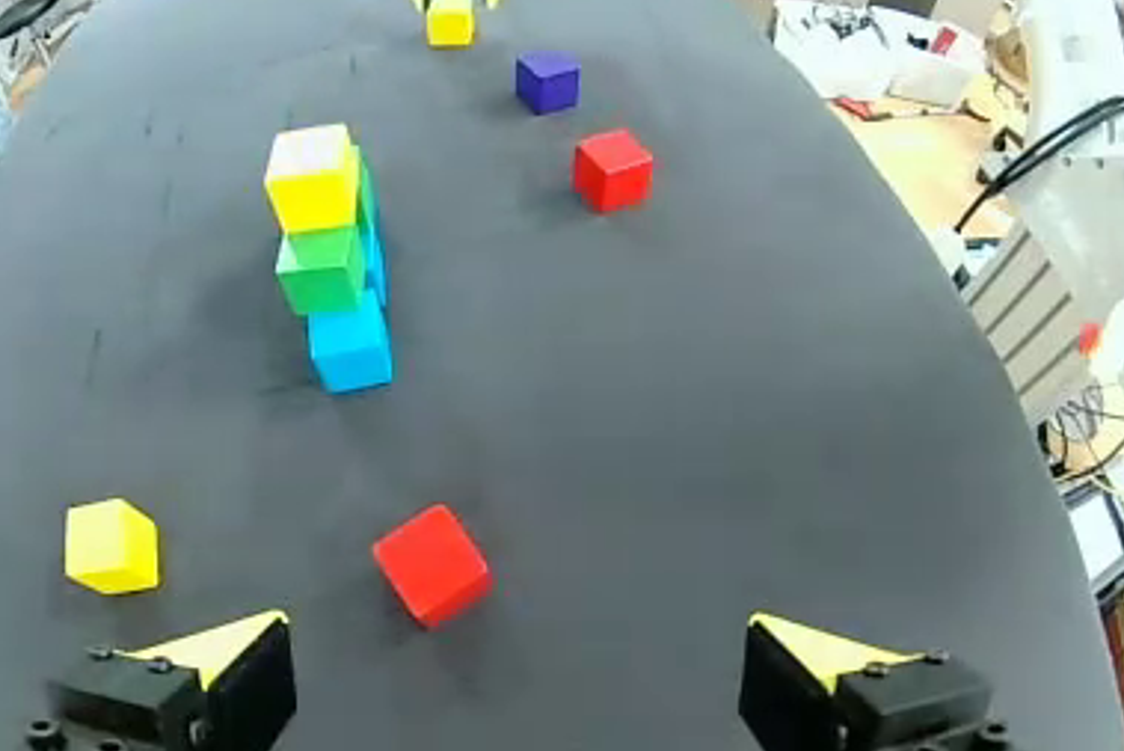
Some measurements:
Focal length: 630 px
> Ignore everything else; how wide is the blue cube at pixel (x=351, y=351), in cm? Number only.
3.2
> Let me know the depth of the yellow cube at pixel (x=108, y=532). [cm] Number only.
20.5
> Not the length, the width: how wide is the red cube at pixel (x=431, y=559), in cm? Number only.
2.9
